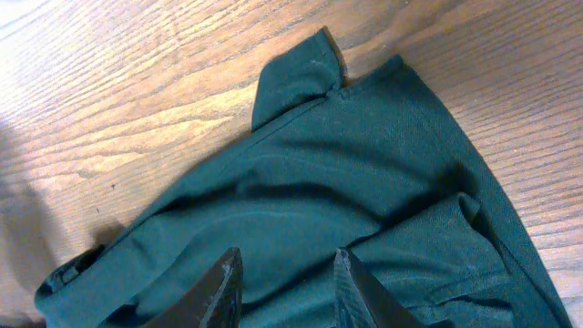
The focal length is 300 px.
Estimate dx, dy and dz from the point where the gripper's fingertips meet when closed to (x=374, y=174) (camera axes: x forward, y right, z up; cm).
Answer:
(11.4, 6.1, 2.7)

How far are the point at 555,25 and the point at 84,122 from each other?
40.4 centimetres

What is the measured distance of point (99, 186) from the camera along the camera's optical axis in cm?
31.6

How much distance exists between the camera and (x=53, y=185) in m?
0.344

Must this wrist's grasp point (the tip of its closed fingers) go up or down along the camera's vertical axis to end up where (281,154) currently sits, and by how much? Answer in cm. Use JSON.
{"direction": "up", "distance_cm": 4.1}

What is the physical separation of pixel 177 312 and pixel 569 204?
220 millimetres

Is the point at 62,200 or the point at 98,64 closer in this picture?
the point at 98,64

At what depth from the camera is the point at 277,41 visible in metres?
0.230

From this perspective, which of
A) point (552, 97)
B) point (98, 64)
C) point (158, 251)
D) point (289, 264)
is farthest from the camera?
point (98, 64)

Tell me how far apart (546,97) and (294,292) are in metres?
0.215

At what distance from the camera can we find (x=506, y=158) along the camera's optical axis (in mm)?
182

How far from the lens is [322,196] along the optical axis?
0.223m

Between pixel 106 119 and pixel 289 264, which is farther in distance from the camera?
pixel 106 119

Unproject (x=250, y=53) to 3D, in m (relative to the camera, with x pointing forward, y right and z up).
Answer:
(0.239, -0.031, 0.089)

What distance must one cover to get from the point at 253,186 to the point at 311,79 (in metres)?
0.096

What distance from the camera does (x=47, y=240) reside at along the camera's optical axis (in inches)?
14.05

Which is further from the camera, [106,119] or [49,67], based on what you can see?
[49,67]

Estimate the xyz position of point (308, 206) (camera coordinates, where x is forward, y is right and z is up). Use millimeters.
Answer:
(226, 15, -33)

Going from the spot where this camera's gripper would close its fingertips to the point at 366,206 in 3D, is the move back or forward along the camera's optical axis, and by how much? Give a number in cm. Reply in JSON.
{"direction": "forward", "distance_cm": 11.8}

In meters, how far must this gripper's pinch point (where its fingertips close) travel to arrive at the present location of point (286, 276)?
0.158

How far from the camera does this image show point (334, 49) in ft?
0.704

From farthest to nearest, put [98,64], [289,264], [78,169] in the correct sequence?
[78,169], [98,64], [289,264]

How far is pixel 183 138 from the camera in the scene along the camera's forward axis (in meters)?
0.270

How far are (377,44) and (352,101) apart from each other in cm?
4.2

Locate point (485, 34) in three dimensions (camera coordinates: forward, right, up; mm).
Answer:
(180, 122, 79)

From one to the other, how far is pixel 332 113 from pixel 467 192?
0.104 meters

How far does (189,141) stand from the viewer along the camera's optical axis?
10.57 inches
